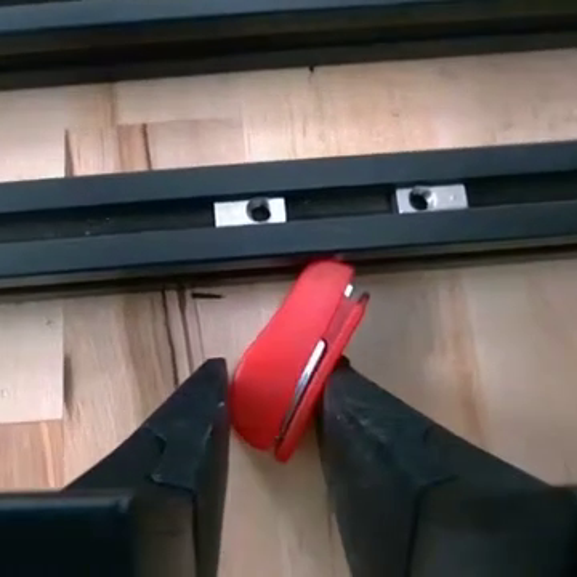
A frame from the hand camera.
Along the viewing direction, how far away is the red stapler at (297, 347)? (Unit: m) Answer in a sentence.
Relative to the camera, the red stapler at (297, 347) sits at a depth of 0.100 m.

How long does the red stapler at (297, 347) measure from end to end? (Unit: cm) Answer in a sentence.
Measured end to end, the red stapler at (297, 347) is approximately 4.1 cm.

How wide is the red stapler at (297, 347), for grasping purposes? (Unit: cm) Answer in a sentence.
A gripper closing on the red stapler at (297, 347) needs an opening of about 1.6 cm.

